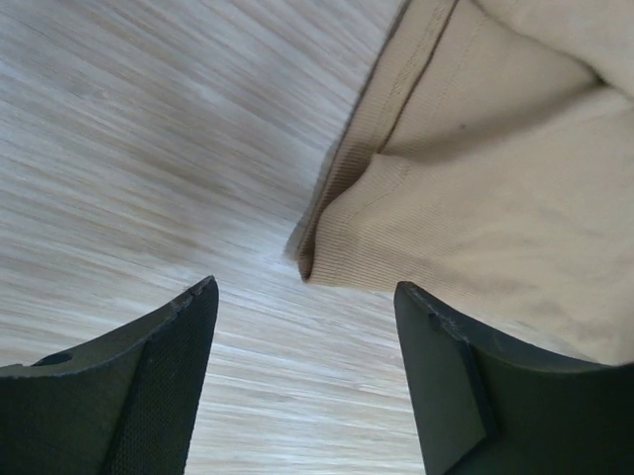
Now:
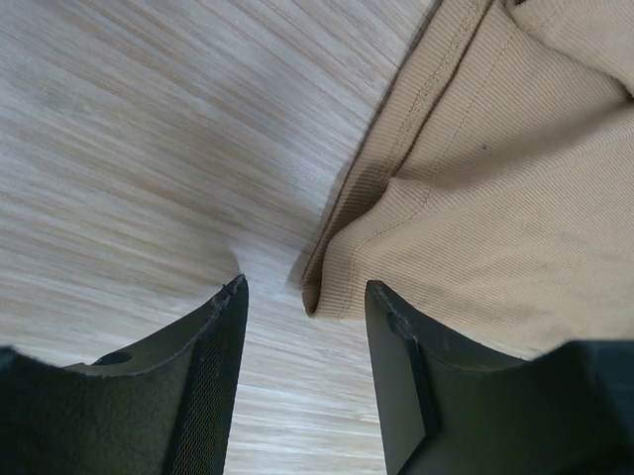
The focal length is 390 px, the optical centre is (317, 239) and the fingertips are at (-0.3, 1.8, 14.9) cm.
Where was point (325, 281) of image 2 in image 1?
[318, 250]
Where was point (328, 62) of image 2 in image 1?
[314, 51]
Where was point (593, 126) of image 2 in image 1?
[565, 105]
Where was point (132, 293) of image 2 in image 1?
[145, 261]
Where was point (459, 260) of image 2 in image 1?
[444, 234]
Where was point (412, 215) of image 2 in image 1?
[396, 188]
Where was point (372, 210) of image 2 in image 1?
[358, 183]
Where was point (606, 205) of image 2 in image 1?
[584, 183]
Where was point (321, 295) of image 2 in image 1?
[314, 262]
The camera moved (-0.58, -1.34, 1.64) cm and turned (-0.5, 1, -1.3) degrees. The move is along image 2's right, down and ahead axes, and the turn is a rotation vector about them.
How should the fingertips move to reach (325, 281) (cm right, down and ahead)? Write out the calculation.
Match in image 1: (318, 250)
Lens distortion: small
With the camera's turn undone = (318, 250) rotated by (0.5, -1, 1.3) degrees = (311, 247)
Shift in y = 247 - 281 = -34 px
Pixels from centre = 247 - 239 = 8 px
Depth = (focal length * move down - pixels from centre * move ahead) / shift = (390 * (-1.34) - 8 * 1.64) / (-34) = (-522.6 - 13.12) / (-34) = -535.72 / (-34) = 15.8 cm
Right of the camera = (x - centre x) * depth / focal length = (325 - 317) * 15.8 / 390 = 0.3 cm
Down from the camera = (y - centre y) * depth / focal length = (281 - 239) * 15.8 / 390 = 1.7 cm
From the fingertips = (right, down, depth) - fingertips = (0.3, 1.7, 15.8) - (-0.3, 1.8, 14.9) = (0.6, -0.1, 0.9) cm
Between the fingers? maybe
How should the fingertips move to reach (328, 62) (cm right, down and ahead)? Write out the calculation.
Match in image 1: (314, 51)
Lens distortion: small
With the camera's turn undone = (314, 51) rotated by (0.5, -1, 1.3) degrees = (311, 47)
Shift in x = 311 - 328 = -17 px
Pixels from centre = 311 - 317 = -6 px
Depth = (focal length * move right - pixels from centre * move ahead) / shift = (390 * (-0.58) - (-6) * 1.64) / (-17) = (-226.2 - (-9.84)) / (-17) = -216.36 / (-17) = 12.7 cm
Right of the camera = (x - centre x) * depth / focal length = (328 - 317) * 12.7 / 390 = 0.4 cm
Down from the camera = (y - centre y) * depth / focal length = (62 - 239) * 12.7 / 390 = -5.8 cm
From the fingertips = (right, down, depth) - fingertips = (0.4, -5.8, 12.7) - (-0.3, 1.8, 14.9) = (0.7, -7.6, -2.2) cm
Between the fingers? no
